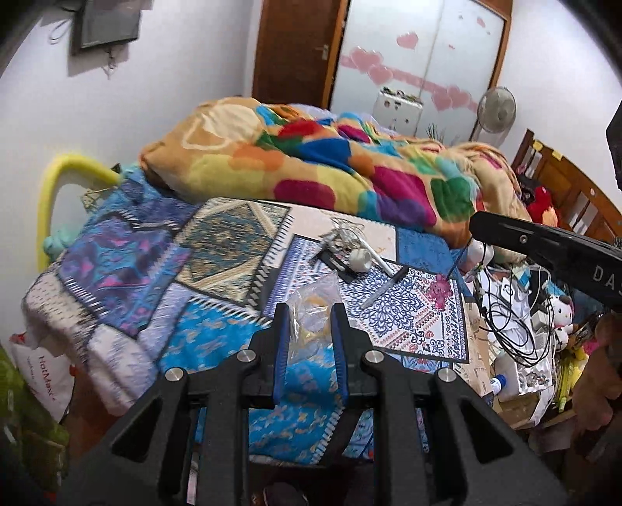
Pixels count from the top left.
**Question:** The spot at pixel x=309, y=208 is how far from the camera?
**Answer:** 49.4 centimeters

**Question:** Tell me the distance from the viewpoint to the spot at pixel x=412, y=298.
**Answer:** 36.7 centimeters

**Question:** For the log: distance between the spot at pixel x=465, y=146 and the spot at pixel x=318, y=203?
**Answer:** 76.9 centimeters

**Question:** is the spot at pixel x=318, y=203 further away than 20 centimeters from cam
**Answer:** Yep

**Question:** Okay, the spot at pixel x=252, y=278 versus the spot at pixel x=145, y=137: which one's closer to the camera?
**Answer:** The spot at pixel x=252, y=278

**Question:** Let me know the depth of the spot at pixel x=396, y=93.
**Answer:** 152.8 centimeters

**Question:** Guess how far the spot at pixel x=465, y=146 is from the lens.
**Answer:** 78.8 centimeters

